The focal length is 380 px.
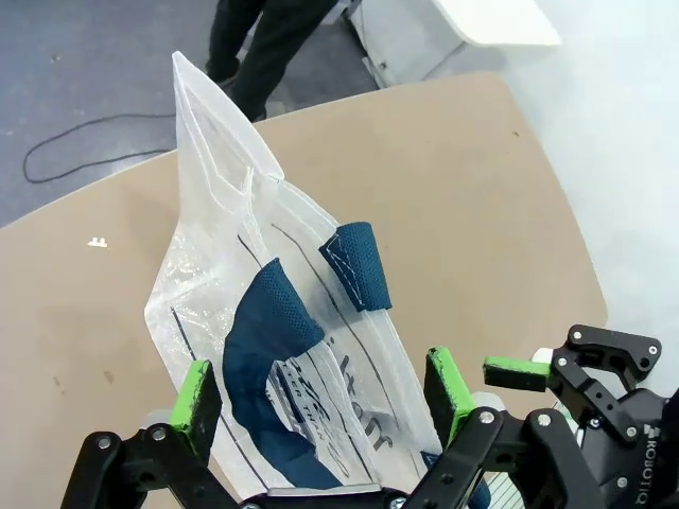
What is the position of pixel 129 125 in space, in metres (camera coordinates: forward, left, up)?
(1.228, 0.780, 0.501)

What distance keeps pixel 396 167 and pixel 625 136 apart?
1.011 metres

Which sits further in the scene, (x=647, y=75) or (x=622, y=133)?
(x=622, y=133)

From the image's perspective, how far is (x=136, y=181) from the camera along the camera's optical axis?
37.1cm

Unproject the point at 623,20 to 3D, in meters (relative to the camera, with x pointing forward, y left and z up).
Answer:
(0.790, -0.893, 0.752)

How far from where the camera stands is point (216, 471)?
34.1cm

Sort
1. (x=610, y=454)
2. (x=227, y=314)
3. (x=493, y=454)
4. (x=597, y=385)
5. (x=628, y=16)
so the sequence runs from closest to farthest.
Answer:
(x=493, y=454) < (x=610, y=454) < (x=597, y=385) < (x=227, y=314) < (x=628, y=16)

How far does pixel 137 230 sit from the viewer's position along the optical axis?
36.3 centimetres

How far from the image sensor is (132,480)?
83mm

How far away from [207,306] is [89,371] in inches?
5.58

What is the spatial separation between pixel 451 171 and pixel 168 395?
0.492m

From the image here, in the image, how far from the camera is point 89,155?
1.146 metres

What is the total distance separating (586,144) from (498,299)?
0.959 metres

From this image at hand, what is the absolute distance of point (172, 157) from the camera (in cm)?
39.4

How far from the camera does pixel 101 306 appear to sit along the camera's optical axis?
33.2cm

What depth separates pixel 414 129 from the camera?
55.4cm

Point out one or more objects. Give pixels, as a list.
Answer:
- shopping bag (218, 229)
